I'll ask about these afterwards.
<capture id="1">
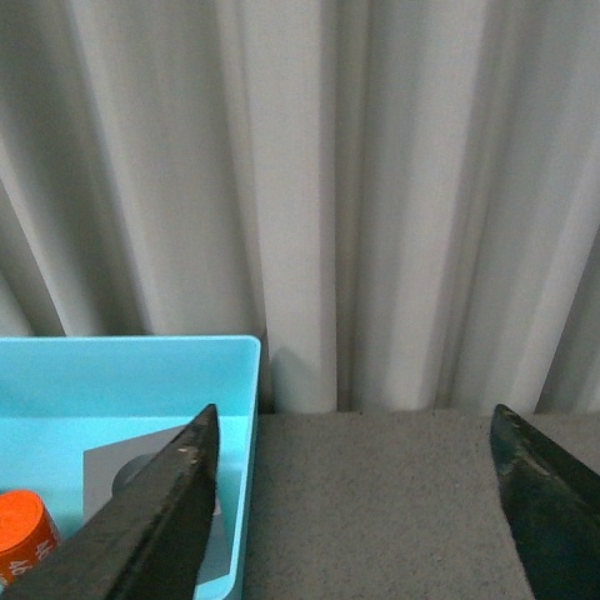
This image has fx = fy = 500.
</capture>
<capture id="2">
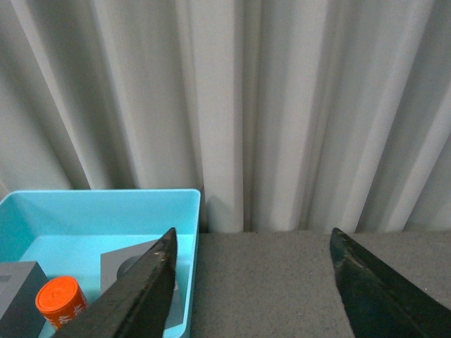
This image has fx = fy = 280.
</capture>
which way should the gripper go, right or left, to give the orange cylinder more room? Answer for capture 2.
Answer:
right
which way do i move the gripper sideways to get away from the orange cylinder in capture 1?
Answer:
right
